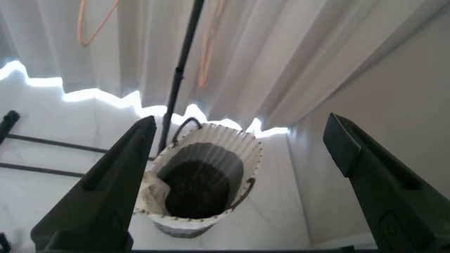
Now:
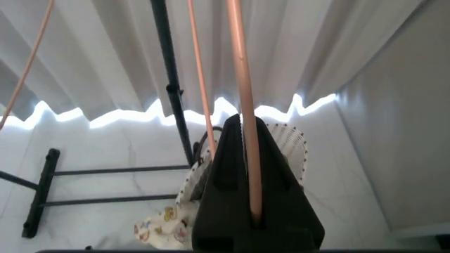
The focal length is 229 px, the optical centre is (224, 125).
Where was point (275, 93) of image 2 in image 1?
[240, 112]
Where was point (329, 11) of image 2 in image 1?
[295, 58]
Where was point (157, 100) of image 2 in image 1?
[137, 91]
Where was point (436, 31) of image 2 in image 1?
[361, 94]
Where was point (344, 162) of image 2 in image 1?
[284, 184]
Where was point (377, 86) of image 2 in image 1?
[319, 126]
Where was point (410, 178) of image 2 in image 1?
[331, 201]
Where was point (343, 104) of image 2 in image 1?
[292, 137]
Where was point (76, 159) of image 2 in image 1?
[38, 126]
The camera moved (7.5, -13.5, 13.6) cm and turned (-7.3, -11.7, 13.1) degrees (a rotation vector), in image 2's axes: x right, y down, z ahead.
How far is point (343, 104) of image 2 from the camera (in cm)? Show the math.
Match in image 1: (292, 137)
Lens distortion: small
Without the rotation = (292, 137) rotated by (7.3, 11.7, -13.1) degrees = (345, 85)
Parallax in y = 85 - 104 = -19 px
Pixels from centre = 85 - 125 = -40 px
Depth = (focal length * move down - pixels from centre * move ahead) / parallax = (229 * (-13.5) - (-40) * 13.6) / (-19) = (-3091.5 - (-544)) / (-19) = -2547.5 / (-19) = 134.1 cm
